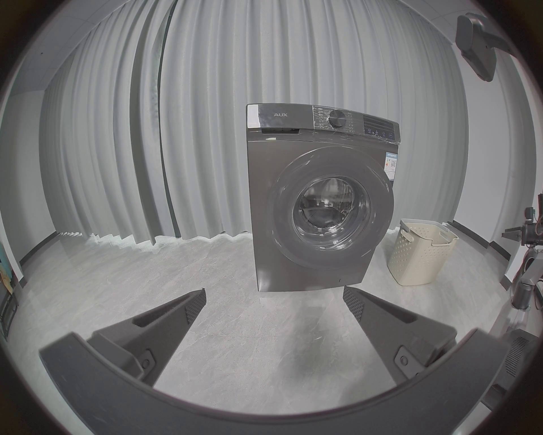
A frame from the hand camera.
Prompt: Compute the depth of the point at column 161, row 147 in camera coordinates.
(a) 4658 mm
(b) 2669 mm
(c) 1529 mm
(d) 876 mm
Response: (d) 876 mm

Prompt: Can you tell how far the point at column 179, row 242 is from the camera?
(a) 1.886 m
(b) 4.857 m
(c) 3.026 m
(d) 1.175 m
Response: (d) 1.175 m

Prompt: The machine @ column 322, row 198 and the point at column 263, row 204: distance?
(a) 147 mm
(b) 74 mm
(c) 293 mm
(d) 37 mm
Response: (c) 293 mm

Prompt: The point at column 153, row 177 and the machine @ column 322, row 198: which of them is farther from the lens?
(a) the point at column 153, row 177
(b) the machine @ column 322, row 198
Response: (a) the point at column 153, row 177

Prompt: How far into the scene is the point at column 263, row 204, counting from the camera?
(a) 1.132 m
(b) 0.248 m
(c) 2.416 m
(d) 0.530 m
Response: (d) 0.530 m

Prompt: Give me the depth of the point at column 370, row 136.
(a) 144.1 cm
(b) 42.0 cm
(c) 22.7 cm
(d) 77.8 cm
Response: (b) 42.0 cm

